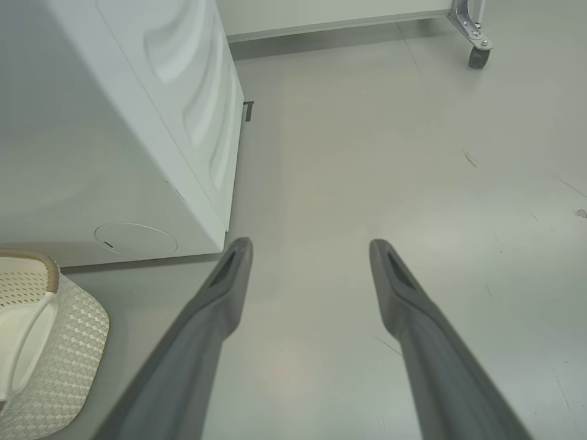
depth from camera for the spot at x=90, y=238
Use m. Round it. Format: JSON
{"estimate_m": 0.43}
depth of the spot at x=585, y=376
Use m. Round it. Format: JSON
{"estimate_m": 0.36}
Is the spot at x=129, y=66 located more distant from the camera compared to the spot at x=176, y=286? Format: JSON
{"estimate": false}
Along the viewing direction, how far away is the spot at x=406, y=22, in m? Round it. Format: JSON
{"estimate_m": 0.90}
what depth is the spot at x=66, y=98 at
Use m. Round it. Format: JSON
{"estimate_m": 0.25}
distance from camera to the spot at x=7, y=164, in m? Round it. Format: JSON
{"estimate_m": 0.30}
